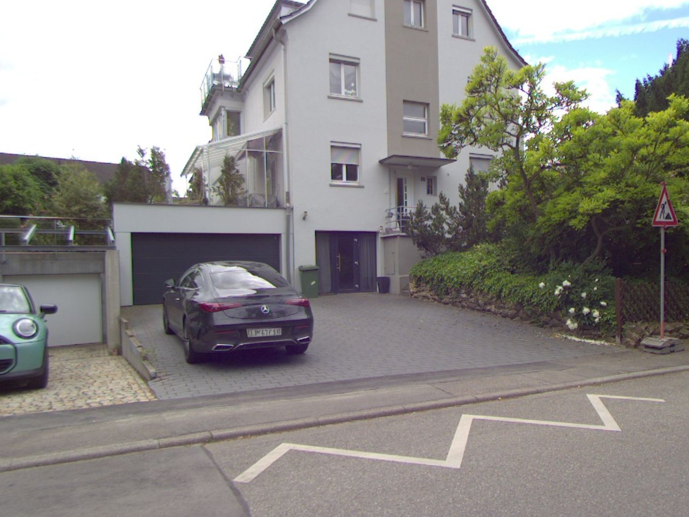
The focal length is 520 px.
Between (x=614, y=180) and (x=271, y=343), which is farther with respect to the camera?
(x=614, y=180)

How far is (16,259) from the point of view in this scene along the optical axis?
15962 mm

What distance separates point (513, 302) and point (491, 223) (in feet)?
7.27

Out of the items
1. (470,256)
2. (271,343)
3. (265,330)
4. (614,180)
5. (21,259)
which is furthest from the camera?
(21,259)

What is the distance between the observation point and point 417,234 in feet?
53.1

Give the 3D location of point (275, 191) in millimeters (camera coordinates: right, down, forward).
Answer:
(-2433, -2292, 19142)

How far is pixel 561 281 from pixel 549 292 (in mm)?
680

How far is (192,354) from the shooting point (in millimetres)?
7833

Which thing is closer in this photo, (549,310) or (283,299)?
(283,299)

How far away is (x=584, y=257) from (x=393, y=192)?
30.7 ft

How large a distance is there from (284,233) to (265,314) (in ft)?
33.8

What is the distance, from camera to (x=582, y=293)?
34.0 feet

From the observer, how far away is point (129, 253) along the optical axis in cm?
1610

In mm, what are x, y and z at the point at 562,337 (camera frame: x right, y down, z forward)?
(4270, 1480, 9950)

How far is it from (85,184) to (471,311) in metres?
12.1

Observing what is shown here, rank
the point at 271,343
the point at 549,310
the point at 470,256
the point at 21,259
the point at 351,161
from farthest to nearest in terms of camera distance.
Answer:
1. the point at 351,161
2. the point at 21,259
3. the point at 470,256
4. the point at 549,310
5. the point at 271,343

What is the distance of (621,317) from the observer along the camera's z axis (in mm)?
9827

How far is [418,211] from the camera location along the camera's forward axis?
637 inches

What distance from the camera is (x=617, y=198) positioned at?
11.2 meters

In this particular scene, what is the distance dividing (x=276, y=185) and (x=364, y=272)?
4.38 m

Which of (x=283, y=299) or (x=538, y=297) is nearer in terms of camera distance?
(x=283, y=299)

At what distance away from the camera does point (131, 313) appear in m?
12.6

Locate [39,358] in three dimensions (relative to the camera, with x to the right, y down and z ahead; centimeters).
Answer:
(-384, 122, 688)
